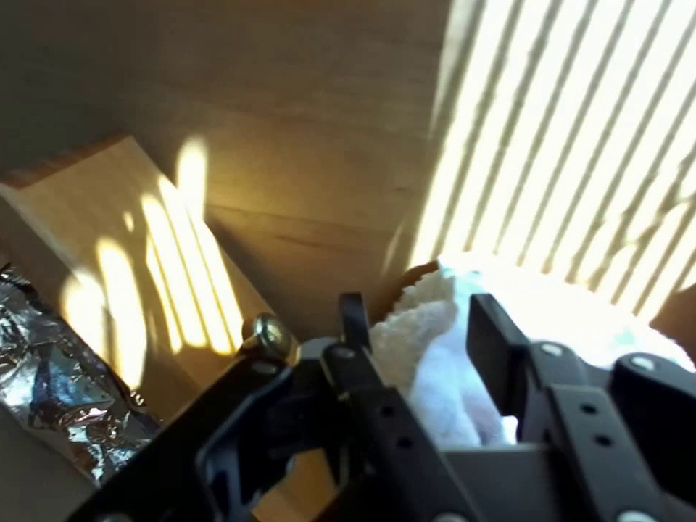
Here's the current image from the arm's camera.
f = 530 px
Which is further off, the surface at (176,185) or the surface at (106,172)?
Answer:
The surface at (176,185)
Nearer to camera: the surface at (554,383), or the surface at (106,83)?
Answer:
The surface at (554,383)
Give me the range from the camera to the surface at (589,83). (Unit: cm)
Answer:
22.4 centimeters
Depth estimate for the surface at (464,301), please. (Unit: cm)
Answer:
21.5 centimeters
